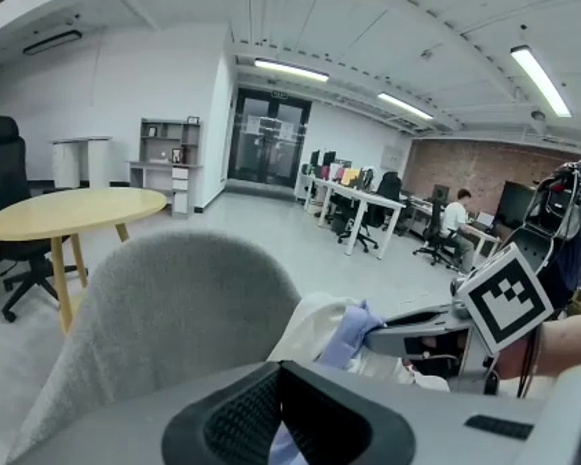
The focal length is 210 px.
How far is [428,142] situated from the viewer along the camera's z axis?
4.646m

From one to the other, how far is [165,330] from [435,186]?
5450 mm

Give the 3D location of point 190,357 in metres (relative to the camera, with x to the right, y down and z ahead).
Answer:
(-0.148, 0.184, 0.256)

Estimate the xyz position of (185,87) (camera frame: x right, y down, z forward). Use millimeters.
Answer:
(-1377, -2021, 2371)

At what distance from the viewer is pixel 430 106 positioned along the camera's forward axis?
358.6cm

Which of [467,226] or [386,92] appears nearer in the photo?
[467,226]

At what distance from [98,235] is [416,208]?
212.67 inches

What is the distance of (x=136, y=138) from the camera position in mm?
2435

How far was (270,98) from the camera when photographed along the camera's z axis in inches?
184.20

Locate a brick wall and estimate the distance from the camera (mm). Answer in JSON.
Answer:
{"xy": [457, 164], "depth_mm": 3866}

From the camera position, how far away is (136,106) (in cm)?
229.5

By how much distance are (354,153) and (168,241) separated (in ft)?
18.526

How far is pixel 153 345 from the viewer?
223mm

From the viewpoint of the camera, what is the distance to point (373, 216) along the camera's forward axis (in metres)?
2.721

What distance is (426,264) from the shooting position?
2887 mm

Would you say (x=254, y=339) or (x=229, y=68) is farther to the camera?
(x=229, y=68)

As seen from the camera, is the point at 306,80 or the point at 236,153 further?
the point at 236,153

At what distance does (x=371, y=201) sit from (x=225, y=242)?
2307 millimetres
